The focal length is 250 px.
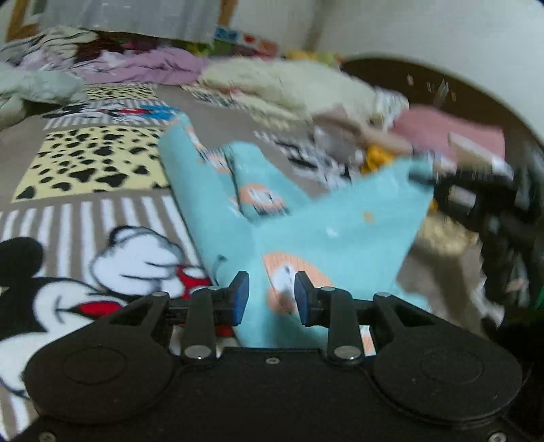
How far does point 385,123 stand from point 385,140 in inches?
24.25

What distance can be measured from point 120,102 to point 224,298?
72.7 centimetres

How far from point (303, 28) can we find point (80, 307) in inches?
85.20

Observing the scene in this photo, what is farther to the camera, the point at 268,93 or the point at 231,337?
the point at 268,93

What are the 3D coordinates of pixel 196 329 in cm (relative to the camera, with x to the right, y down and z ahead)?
(-2.4, 3.4, 6.9)

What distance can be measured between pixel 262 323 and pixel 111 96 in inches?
33.49

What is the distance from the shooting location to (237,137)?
530 millimetres

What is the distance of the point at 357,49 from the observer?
137.3cm

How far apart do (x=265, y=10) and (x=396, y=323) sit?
1.982 metres

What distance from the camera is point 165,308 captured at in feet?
0.272

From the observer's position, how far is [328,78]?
0.976 m

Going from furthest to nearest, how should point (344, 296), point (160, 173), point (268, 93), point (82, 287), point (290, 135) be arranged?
point (268, 93)
point (290, 135)
point (160, 173)
point (82, 287)
point (344, 296)

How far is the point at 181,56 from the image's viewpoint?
108.1 centimetres

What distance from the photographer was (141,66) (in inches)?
35.17

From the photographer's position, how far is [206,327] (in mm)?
71

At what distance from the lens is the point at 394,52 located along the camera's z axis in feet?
3.826

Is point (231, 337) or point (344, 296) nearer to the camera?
point (344, 296)

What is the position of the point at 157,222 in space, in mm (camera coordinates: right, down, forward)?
(-111, 3, 224)

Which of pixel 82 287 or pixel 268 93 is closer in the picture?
pixel 82 287

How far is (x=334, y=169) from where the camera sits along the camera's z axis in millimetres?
548

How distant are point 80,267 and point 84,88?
2.250 ft

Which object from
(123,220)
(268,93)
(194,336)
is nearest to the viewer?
(194,336)

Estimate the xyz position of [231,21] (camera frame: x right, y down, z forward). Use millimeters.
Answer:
(-283, -1316, 1289)
